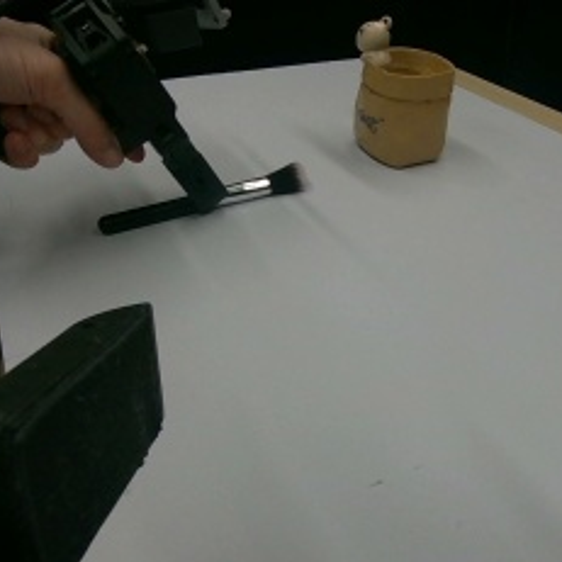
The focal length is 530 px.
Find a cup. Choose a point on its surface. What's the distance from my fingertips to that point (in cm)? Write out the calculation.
Where the fingertips would meet: pixel (400, 322), depth ≈ 11.2 cm
Cup: pixel (402, 105), depth ≈ 41.0 cm
Ahead = object depth − fingertip depth = 41.0 − 11.2 = 29.8 cm
Right of the fingertips ≈ 2.5 cm
Down from the fingertips ≈ -15.0 cm
Total distance = √(ahead² + right² + down²) = √(29.8² + 2.5² + (-15.0)²) = 33.5 cm
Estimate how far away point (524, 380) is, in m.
0.260
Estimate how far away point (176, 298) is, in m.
0.298
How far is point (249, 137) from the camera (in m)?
0.484
